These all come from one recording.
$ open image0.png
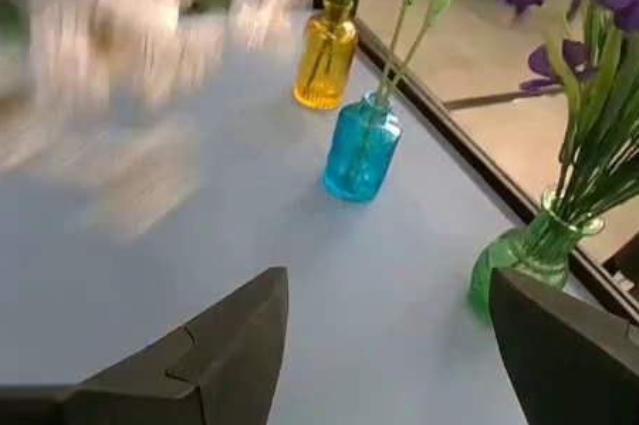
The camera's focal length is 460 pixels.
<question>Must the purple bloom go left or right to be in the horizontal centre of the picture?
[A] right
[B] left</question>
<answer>B</answer>
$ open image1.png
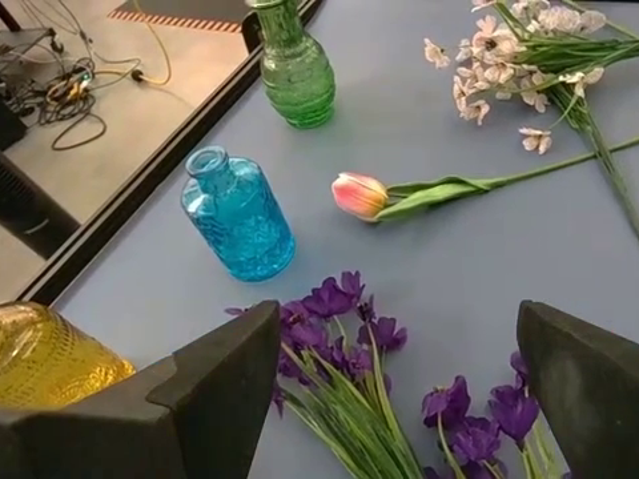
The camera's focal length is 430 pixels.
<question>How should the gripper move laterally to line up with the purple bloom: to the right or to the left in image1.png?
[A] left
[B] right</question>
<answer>B</answer>
